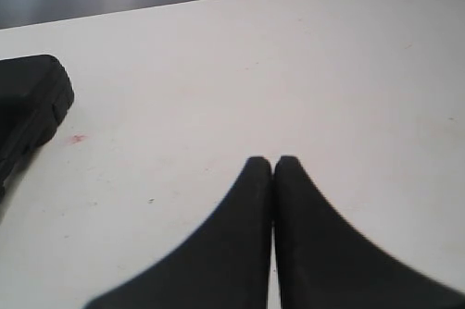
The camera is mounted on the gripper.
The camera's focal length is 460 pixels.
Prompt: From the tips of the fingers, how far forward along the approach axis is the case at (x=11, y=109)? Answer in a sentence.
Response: The case at (x=11, y=109) is 28.4 cm ahead.

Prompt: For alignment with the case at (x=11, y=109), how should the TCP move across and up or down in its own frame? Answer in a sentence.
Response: Shift 22.6 cm left and 8.8 cm down.

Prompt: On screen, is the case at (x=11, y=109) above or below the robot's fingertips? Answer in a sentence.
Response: In the picture, the case at (x=11, y=109) is above the robot's fingertips.

